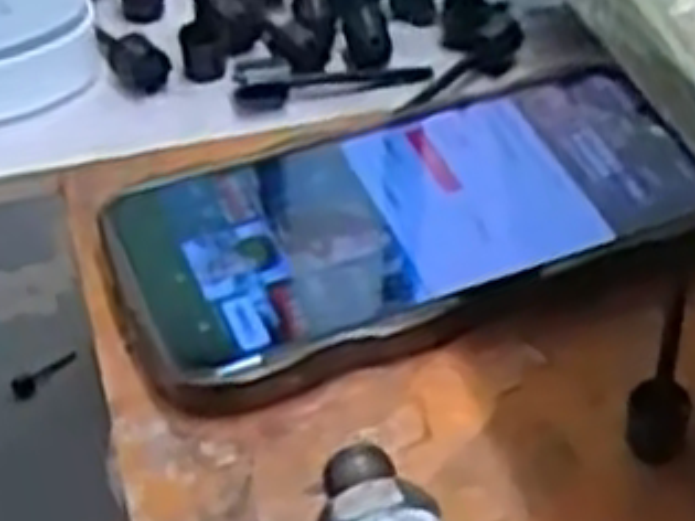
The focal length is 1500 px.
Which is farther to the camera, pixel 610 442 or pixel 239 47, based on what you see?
pixel 239 47

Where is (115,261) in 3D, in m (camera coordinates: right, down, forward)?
(-0.061, 0.000, 0.413)

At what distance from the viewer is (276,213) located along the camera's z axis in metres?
0.415

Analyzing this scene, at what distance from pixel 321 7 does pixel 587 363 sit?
0.530 feet

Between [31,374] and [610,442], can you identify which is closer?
[610,442]

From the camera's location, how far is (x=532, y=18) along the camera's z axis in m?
0.491

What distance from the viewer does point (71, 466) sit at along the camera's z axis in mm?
1279

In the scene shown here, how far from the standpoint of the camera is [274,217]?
413 millimetres

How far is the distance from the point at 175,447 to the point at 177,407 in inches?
0.41

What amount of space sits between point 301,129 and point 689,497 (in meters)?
0.173

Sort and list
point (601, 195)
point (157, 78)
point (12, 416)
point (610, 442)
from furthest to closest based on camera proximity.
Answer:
point (12, 416), point (157, 78), point (601, 195), point (610, 442)

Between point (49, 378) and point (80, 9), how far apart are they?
2.882ft

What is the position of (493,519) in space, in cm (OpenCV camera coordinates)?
(3.5, 6.1, 35.8)

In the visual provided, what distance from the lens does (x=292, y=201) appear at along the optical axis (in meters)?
0.415

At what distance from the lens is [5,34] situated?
44.8cm

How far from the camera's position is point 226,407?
38.0 centimetres

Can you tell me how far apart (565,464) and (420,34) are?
182 millimetres

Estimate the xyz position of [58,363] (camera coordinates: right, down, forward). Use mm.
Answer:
(-243, 86, 1321)

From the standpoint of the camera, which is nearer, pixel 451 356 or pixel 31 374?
pixel 451 356

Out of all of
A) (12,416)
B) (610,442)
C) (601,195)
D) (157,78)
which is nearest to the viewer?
(610,442)

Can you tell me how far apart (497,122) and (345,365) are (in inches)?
3.82

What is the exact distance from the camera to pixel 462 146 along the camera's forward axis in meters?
0.438

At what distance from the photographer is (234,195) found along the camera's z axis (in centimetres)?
41.8
